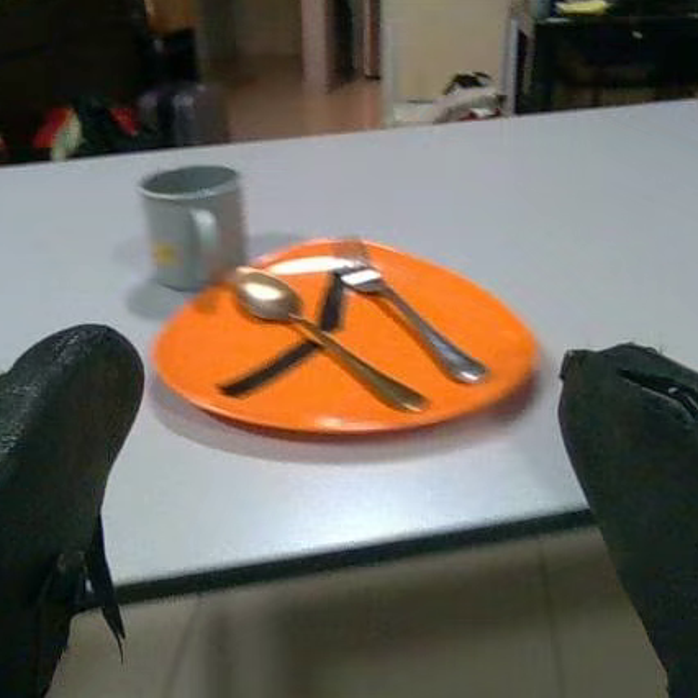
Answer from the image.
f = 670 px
Planning a pinch grasp on the grey mug at (194, 225): how wide is it? Roughly is fine.
Answer:
~7 cm.
What's the depth to the orange plate at (487, 356)? Roughly is fine.
Answer:
~39 cm.
What distance separates the spoon at (305, 323) from the camera? Roughly is fine.
Answer:
~42 cm.
What is the distance between the camera and the grey mug at (194, 225)? Roughly is fine.
Answer:
~45 cm.
